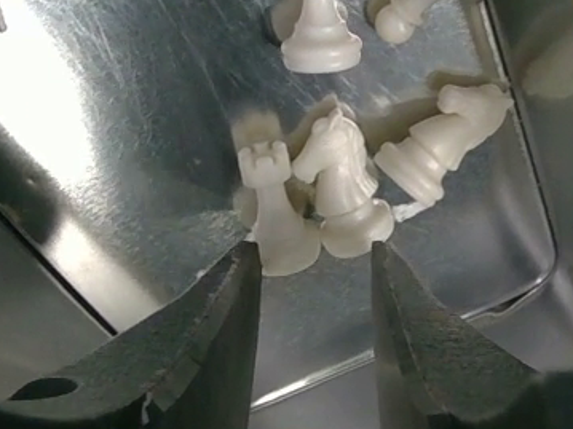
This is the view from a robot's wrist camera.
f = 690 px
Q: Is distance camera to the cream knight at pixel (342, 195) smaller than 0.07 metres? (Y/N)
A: N
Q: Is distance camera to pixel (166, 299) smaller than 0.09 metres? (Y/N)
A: N
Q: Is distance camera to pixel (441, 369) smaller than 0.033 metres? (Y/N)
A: N
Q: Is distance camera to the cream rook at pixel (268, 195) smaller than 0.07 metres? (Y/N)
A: N
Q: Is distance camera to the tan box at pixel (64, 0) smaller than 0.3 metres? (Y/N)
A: Y
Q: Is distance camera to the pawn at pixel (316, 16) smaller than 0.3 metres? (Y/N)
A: Y
